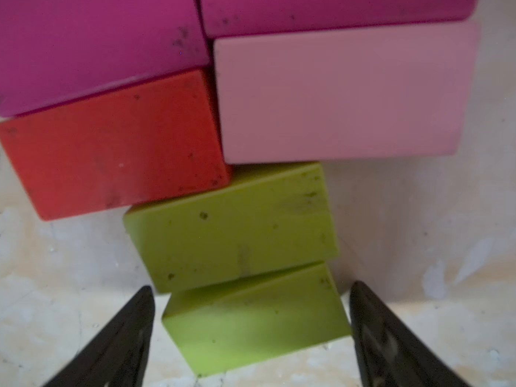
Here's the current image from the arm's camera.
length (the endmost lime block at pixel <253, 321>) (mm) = 59
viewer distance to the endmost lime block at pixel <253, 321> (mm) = 84
